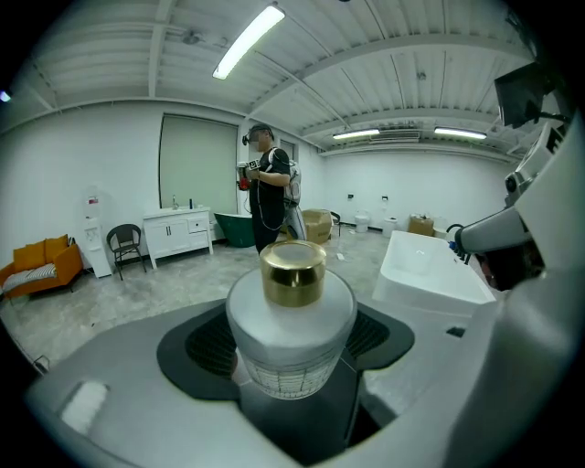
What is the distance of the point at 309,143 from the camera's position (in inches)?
163.44

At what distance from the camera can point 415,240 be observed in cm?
144.8

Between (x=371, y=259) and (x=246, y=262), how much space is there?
6.825 ft

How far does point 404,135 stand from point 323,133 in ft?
7.366

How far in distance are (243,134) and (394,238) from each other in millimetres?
3424

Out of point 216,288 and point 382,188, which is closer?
point 216,288

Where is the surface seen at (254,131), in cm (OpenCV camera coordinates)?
(-33.4, -90.1, 105.6)

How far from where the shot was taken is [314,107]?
2.334 meters

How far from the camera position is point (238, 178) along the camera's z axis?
289.9 cm

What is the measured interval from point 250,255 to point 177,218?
1.267 metres

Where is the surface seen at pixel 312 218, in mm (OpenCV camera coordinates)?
(423, -293, 2876)

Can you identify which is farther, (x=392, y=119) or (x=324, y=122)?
(x=324, y=122)

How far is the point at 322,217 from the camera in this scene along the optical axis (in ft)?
9.169

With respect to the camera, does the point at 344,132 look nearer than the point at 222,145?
No

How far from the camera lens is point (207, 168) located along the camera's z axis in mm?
2344

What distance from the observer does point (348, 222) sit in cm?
471.1

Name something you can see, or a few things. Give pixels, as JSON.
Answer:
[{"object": "gold cap", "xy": [293, 271]}]

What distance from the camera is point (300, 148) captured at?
390.3 cm
